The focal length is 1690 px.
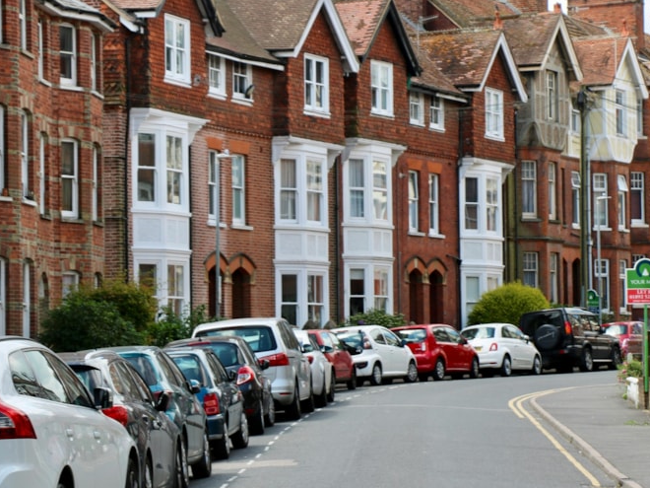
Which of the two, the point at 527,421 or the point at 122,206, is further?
the point at 122,206

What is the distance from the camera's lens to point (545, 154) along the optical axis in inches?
2469

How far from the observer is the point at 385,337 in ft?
140

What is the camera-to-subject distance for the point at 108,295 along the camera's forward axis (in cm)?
3756

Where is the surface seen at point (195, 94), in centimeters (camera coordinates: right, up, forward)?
(-342, 395, 4455)

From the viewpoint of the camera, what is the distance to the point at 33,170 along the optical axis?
36.0m

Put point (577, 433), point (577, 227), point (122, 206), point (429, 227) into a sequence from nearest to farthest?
point (577, 433)
point (122, 206)
point (429, 227)
point (577, 227)

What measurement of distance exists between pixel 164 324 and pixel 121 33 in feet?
25.0

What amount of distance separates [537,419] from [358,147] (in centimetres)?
2437

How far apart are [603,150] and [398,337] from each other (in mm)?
26562

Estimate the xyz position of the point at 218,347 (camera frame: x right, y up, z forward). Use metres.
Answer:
(-1.57, -1.52, 24.89)

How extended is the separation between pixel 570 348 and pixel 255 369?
88.7 ft

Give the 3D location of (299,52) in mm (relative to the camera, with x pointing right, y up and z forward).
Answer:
(-730, 5552, 49017)

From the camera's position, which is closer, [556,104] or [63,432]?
[63,432]

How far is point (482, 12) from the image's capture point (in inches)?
2835

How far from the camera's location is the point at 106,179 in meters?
42.2

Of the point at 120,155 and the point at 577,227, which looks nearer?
the point at 120,155

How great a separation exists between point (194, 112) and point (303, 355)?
15151 mm

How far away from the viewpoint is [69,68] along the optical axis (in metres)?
39.1

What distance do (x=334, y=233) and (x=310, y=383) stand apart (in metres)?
21.6

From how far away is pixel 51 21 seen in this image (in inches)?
1498

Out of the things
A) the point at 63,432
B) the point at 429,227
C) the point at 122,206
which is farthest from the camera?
the point at 429,227

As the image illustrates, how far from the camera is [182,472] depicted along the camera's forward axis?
16605 mm
